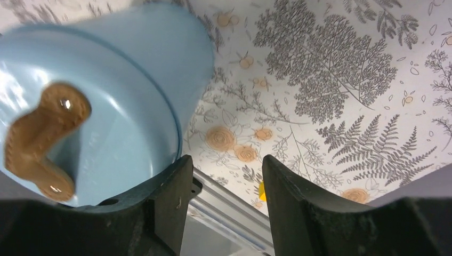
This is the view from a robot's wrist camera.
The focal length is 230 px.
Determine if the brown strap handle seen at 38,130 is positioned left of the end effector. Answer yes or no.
Yes
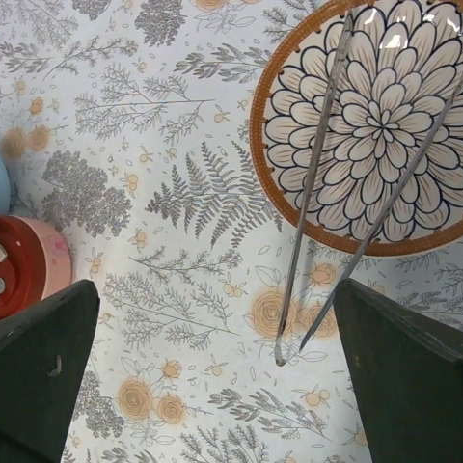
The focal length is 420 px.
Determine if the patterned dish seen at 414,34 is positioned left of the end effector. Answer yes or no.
No
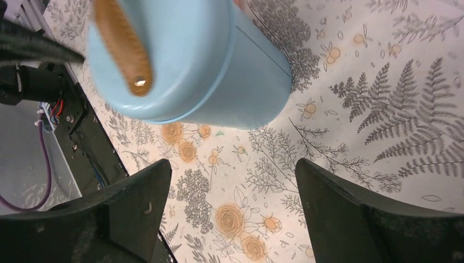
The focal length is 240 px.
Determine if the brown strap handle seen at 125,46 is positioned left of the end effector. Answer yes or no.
Yes
